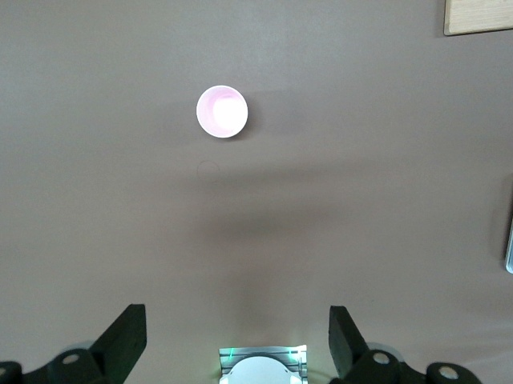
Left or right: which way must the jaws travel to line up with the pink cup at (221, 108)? My answer: left.
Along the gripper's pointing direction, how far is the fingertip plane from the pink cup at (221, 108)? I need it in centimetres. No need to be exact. Estimated 37 centimetres.
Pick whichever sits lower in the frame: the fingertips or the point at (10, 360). In the frame, the point at (10, 360) appears lower than the fingertips.
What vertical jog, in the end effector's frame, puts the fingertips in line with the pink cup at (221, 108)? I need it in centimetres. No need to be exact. Go 18 centimetres up.
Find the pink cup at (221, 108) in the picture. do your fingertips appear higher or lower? In the picture, the fingertips appear lower than the pink cup at (221, 108).
